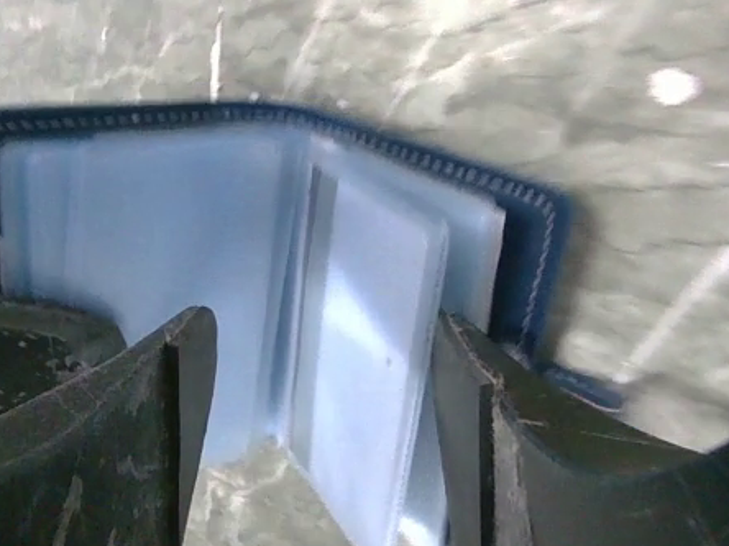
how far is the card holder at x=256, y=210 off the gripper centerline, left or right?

Left by 0.017 m.

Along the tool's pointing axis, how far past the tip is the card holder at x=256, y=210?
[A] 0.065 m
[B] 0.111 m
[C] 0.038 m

C

